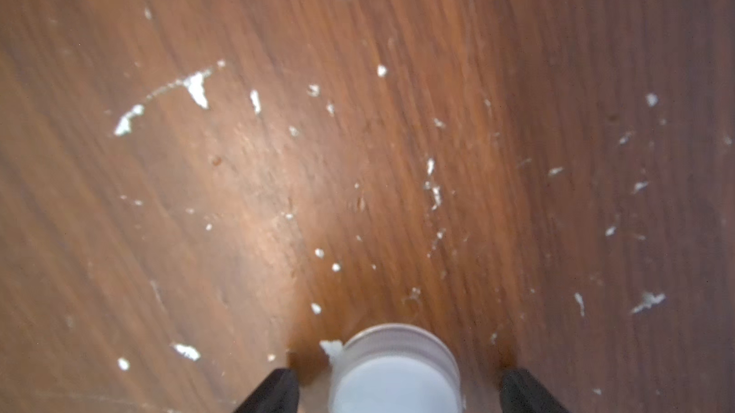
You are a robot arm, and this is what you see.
> How far are the tips of the gripper jaws from the white bottle cap, in millimeters?
~8 mm.
